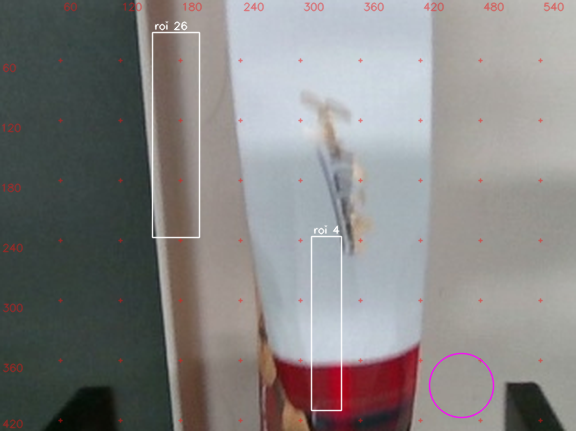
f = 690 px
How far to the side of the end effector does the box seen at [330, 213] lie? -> 0.7 centimetres to the right
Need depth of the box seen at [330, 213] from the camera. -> 13.1 centimetres
